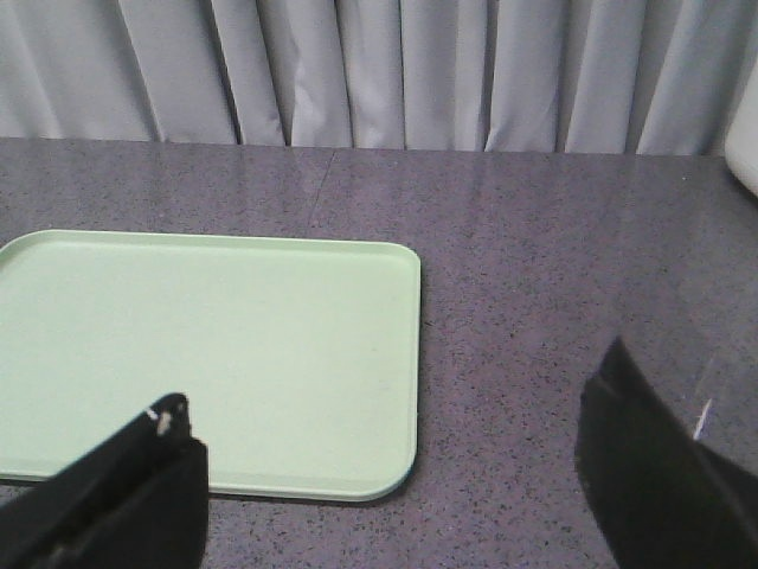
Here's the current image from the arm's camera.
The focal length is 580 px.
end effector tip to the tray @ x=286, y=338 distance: 13.1 inches.
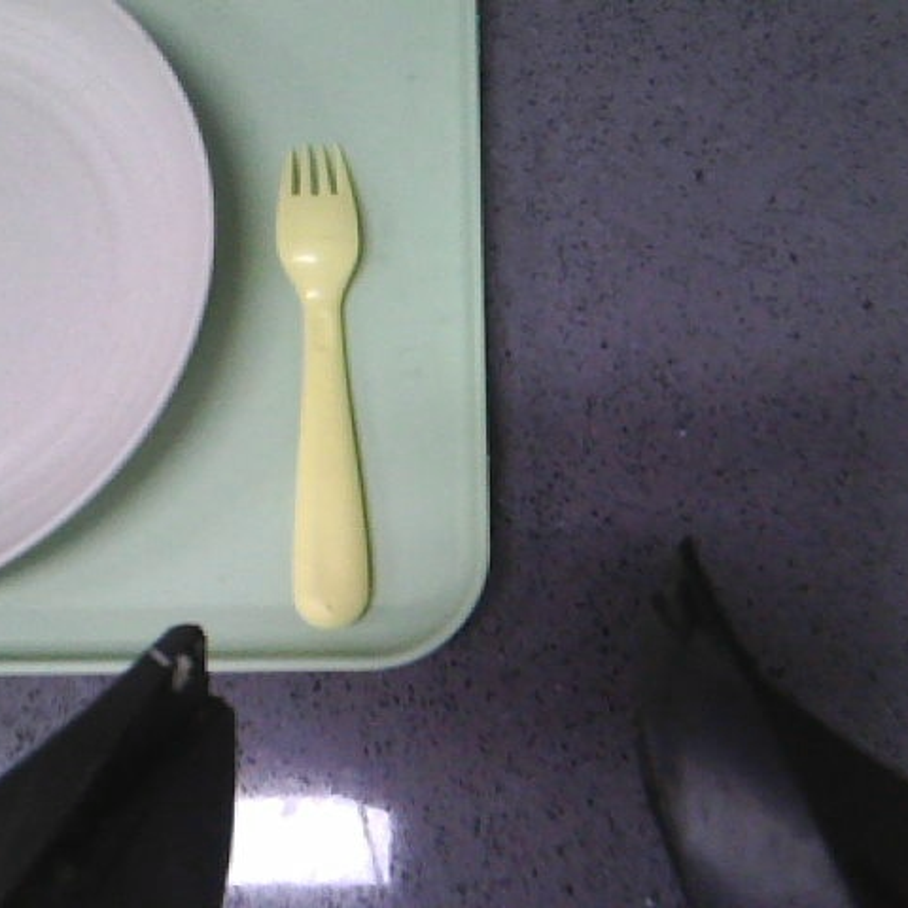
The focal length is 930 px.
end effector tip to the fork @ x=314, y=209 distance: 8.3 inches.
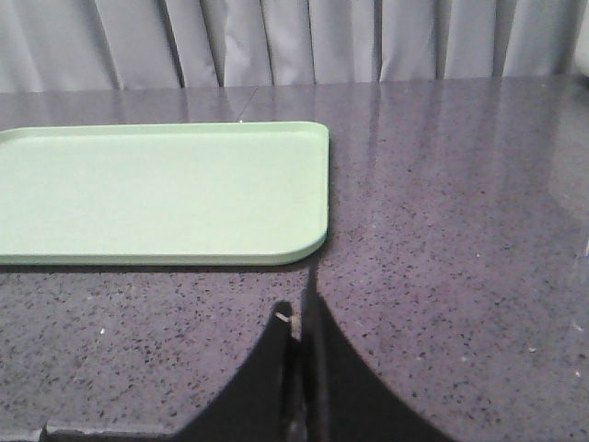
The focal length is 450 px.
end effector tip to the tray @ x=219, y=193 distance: 10.6 inches.
